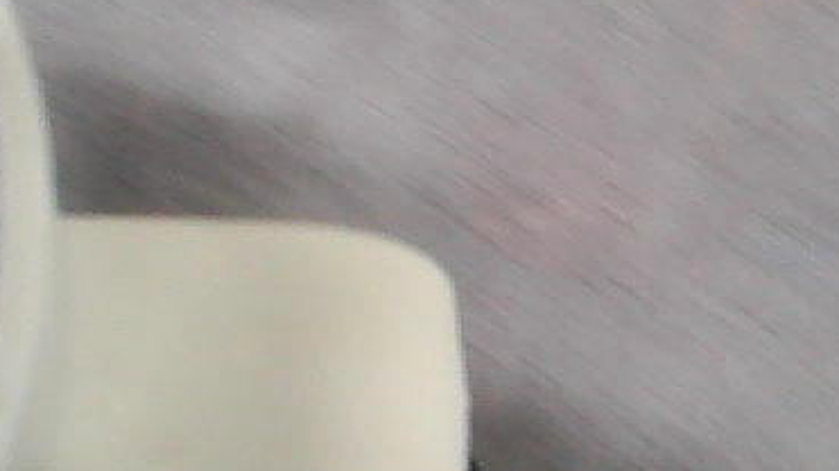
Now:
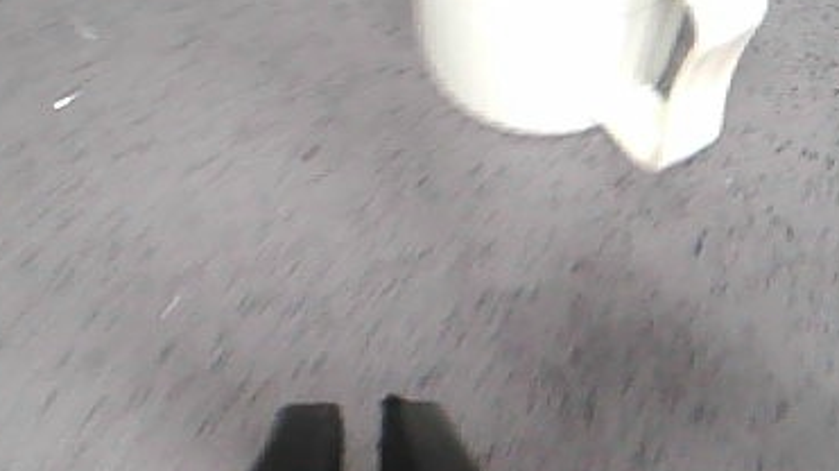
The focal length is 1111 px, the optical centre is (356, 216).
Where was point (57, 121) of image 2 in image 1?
out of view
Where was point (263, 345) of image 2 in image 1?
out of view
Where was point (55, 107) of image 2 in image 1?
out of view
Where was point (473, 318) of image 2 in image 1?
out of view
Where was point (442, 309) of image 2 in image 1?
out of view
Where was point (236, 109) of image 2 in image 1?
out of view
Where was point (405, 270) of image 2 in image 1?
out of view
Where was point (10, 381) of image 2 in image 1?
out of view
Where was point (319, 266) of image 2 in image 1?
out of view
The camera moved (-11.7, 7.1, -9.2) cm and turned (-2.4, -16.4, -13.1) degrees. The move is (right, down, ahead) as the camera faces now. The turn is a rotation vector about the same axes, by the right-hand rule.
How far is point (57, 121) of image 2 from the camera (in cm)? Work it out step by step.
Same point in image 1: out of view, so can't triangulate
Estimated depth ≈ 35.2 cm
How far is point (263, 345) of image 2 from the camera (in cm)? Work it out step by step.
Same point in image 1: out of view, so can't triangulate
Estimated depth ≈ 30.9 cm
